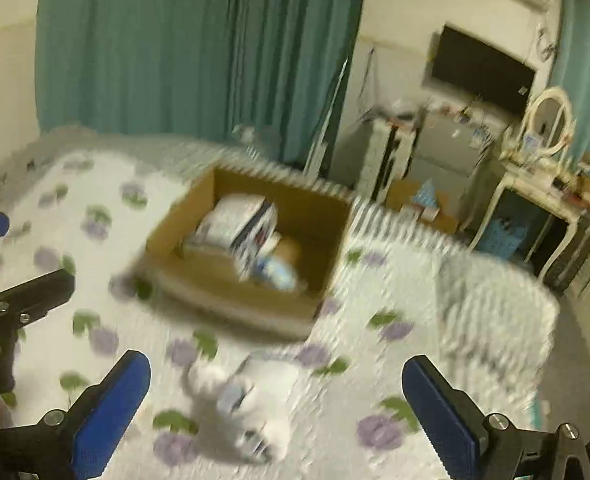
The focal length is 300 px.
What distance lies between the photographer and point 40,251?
0.962 ft

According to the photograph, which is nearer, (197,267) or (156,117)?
(197,267)

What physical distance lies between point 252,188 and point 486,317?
0.372 m

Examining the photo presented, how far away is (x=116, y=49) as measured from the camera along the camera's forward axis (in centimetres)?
97.4

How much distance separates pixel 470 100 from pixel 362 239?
69.84 inches

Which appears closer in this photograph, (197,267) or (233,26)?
(197,267)

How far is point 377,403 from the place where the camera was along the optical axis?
25.1 cm

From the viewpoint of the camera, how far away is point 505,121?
156.9cm

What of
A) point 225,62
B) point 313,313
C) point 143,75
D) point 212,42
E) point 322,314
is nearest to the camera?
point 313,313

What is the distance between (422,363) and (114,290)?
0.377m

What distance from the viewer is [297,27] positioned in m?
1.751

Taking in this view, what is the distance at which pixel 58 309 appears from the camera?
0.869ft

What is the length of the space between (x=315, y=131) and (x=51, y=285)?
7.103 feet

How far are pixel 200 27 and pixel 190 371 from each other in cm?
191.3

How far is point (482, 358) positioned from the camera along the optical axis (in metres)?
0.296

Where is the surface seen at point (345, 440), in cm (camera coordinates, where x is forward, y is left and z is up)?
(22.4, -4.7, -17.5)

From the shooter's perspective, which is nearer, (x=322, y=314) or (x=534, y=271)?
(x=322, y=314)

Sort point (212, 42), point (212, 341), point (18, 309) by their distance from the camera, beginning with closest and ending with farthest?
1. point (18, 309)
2. point (212, 341)
3. point (212, 42)

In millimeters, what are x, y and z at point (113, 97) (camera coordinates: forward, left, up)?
(1085, 804, 670)

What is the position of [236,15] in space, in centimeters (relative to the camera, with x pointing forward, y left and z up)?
(169.9, 38.1, 161.8)

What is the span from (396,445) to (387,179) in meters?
1.687

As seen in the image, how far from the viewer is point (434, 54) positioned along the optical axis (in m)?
1.547

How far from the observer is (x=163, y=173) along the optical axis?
55.4 cm
